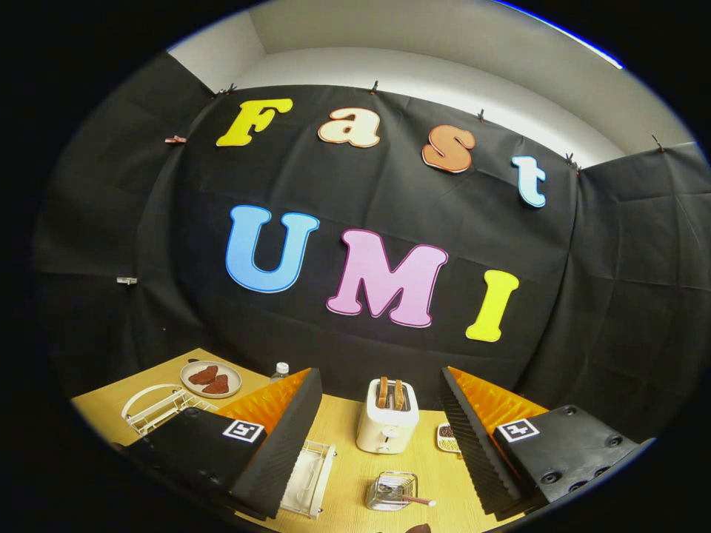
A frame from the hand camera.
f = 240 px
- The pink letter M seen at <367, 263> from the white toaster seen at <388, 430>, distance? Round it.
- ~21 inches
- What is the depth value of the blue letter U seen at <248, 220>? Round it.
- ~27 inches
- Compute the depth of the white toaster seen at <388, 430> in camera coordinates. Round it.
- ~15 inches
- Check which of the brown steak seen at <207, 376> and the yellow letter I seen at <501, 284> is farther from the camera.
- The yellow letter I
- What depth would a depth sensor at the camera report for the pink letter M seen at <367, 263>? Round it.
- ~29 inches
